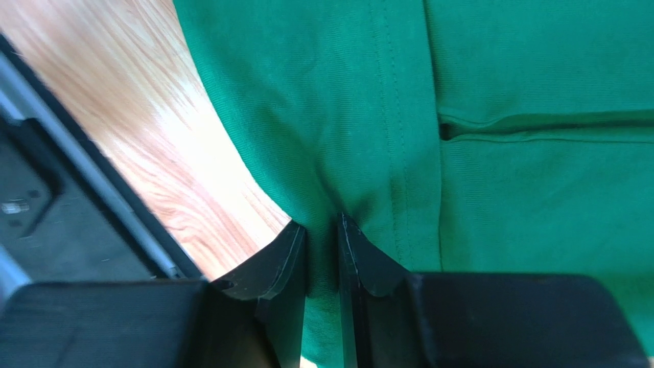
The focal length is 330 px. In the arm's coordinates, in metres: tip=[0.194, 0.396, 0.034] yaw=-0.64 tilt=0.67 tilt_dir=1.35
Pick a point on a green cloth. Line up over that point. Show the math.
Green cloth: pixel (482, 165)
Going straight down, the gripper lands at: (321, 220)
Error right in the image ≈ 0.065 m
Error up in the image ≈ 0.027 m
Image right, in the arm's axes = (cos(yaw), sin(yaw)) = (cos(-0.64), sin(-0.64)) = (0.802, -0.597)
Image up, in the arm's axes = (-sin(yaw), cos(yaw)) = (0.597, 0.802)
Move = error right × image right + error up × image up = 0.065 × (0.802, -0.597) + 0.027 × (0.597, 0.802) = (0.068, -0.017) m
Goal = tip + move = (0.194, 0.396) + (0.068, -0.017) = (0.262, 0.379) m
Length of the move = √(0.068² + (-0.017)²) = 0.070 m
Lined up to begin with (within 0.02 m)? 0.070 ≥ 0.02, so no
